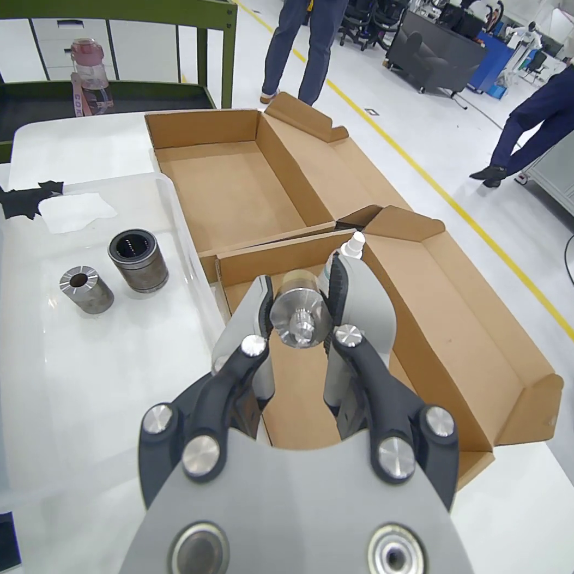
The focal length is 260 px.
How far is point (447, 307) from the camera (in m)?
0.408
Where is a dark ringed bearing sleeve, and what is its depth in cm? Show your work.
Position in the image: (138, 262)
Opposite edges: (122, 231), (158, 289)
Size in pixels = √((158 - 122)² + (289 - 231)²) = 68 px
Actual size ≈ 8.1 cm
Depth = focal length · actual size / size in pixels = 260 · 8.1 / 68 = 31.0 cm
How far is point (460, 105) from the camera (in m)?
2.950
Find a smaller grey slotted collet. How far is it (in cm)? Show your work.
Position in the image: (86, 289)
Opposite edges: (68, 270), (107, 309)
Size in pixels = √((107 - 68)² + (309 - 270)²) = 55 px
Actual size ≈ 6.0 cm
Depth = focal length · actual size / size in pixels = 260 · 6.0 / 55 = 28.4 cm
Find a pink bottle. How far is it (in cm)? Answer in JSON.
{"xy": [88, 76], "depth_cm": 66.2}
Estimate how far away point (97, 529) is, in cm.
21.4
